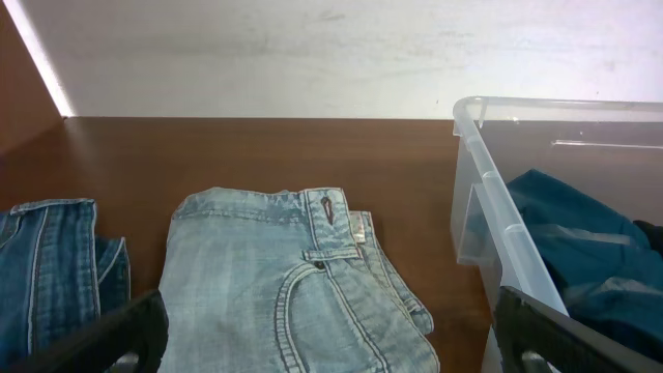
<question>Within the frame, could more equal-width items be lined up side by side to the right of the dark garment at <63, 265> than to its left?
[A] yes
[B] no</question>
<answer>A</answer>
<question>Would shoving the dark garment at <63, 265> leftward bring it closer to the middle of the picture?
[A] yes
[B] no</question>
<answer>B</answer>
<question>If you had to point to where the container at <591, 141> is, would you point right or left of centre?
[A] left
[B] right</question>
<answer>B</answer>
